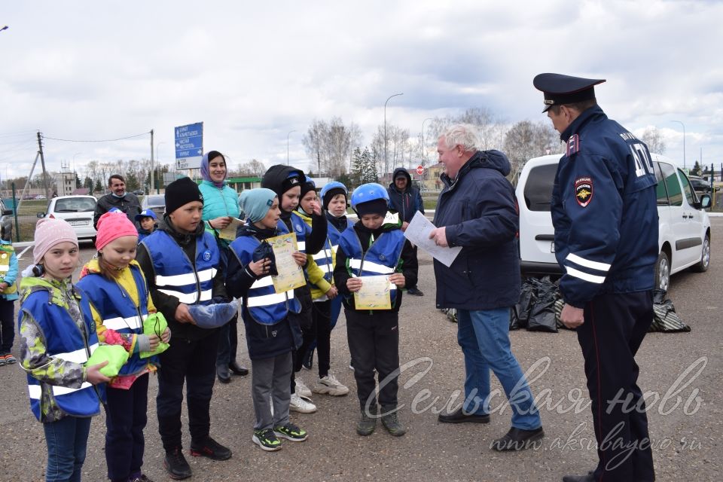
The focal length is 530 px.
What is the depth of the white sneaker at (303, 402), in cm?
412.9
